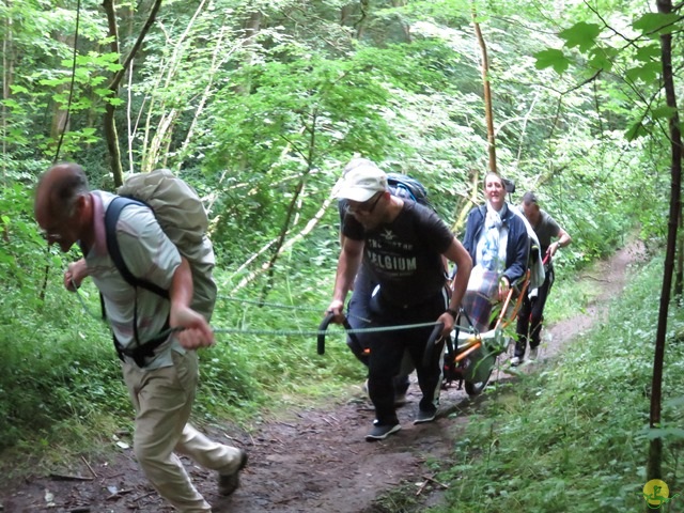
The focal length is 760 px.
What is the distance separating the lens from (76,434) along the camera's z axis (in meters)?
5.07

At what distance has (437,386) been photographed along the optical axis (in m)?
6.33

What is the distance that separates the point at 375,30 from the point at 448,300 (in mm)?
11784

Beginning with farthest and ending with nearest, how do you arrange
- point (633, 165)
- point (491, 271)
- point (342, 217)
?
1. point (633, 165)
2. point (491, 271)
3. point (342, 217)

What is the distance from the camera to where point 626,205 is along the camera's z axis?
32.6ft

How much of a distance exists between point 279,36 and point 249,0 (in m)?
1.65

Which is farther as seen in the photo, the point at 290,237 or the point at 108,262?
the point at 290,237

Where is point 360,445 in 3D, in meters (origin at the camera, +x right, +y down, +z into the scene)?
(0.15, 1.48, 5.97)

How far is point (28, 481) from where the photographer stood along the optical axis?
4.61 meters

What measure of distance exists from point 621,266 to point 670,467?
52.5ft

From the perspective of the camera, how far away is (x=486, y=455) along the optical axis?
495 cm

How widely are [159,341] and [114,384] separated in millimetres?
2303

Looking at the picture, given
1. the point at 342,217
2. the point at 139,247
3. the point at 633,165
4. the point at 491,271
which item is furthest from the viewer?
the point at 633,165

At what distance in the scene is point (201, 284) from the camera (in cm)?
386

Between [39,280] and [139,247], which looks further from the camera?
[39,280]

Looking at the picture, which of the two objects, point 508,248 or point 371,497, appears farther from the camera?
point 508,248

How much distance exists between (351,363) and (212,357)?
6.80 ft

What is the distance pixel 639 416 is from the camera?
462 centimetres

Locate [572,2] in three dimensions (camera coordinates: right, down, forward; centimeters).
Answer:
(362, -399, 1197)

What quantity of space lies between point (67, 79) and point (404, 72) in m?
3.54

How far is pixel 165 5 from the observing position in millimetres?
14492

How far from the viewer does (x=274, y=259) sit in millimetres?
9328

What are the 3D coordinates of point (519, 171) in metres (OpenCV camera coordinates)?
(3.52, -1.68, 15.05)
